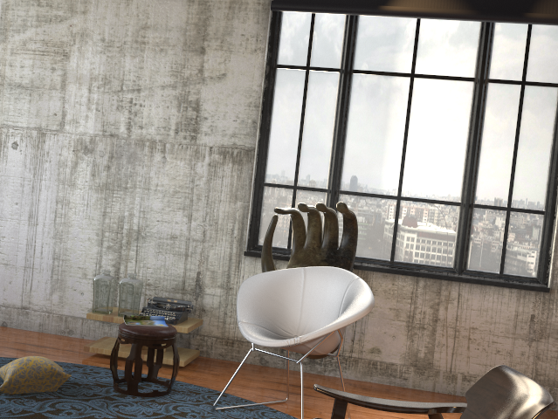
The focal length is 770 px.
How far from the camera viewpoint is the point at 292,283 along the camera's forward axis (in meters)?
5.51

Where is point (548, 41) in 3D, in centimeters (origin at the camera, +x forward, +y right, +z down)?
(641, 218, -136)

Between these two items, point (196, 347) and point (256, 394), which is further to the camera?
point (196, 347)

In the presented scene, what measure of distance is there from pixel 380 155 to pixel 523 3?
165 centimetres

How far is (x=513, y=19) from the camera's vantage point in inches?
245

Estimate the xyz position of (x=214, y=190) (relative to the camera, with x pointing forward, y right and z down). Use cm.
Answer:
(677, -57, -16)

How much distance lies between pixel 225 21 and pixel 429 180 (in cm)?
222

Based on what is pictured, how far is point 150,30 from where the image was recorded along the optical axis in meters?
6.85

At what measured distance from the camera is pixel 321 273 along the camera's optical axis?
18.0ft

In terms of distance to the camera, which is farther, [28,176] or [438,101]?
[28,176]

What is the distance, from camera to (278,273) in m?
5.55

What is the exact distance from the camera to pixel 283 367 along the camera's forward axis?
6681 millimetres

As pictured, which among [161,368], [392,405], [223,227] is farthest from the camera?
[223,227]

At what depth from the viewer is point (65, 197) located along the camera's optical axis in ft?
23.0

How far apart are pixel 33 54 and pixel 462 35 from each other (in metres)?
3.81

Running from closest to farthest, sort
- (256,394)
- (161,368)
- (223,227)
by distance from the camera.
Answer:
(256,394)
(161,368)
(223,227)

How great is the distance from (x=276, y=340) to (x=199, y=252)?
2116 mm

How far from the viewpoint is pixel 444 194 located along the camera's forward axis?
21.5 ft

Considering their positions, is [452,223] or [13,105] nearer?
[452,223]

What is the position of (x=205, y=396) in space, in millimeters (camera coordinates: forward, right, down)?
(5525, -528, 1345)

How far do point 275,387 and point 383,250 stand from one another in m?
1.51

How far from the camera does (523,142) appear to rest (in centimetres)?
645

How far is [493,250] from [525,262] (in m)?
0.27
